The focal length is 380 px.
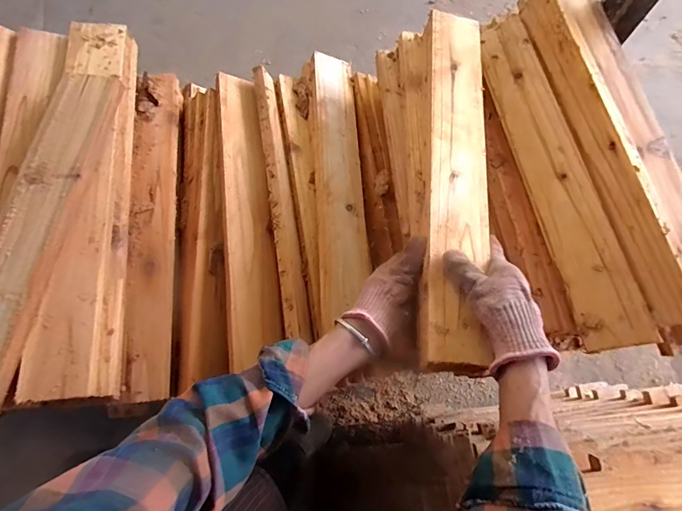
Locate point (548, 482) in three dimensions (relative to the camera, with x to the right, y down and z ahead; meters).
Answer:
(0.155, 0.169, 0.283)

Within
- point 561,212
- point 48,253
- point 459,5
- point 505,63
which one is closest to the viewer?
point 48,253

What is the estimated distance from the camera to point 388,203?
573 millimetres

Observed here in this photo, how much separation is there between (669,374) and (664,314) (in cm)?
124.7

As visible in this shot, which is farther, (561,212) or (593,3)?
(593,3)

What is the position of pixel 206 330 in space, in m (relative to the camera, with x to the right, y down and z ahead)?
(-0.189, 0.105, 0.533)

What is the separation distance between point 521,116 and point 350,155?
250 millimetres

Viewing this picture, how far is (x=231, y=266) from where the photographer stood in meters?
0.519

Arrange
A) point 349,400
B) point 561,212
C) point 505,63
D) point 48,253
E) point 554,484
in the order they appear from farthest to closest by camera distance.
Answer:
point 349,400 > point 505,63 > point 561,212 > point 48,253 > point 554,484

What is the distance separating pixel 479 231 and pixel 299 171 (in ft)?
0.969

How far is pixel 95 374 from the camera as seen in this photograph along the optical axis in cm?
42.7

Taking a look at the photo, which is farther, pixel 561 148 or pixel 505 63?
pixel 505 63

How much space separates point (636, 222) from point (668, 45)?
194.2 centimetres

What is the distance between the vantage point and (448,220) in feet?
1.424

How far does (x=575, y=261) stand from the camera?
468 mm

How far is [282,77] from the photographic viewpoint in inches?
25.27

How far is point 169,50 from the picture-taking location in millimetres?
1541

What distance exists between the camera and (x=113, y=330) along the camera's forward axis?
0.455 meters

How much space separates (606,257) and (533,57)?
30.0 centimetres

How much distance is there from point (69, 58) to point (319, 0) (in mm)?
1598

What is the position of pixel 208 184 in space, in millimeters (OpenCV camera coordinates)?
(-200, -108, 574)

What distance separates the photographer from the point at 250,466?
1.101 ft
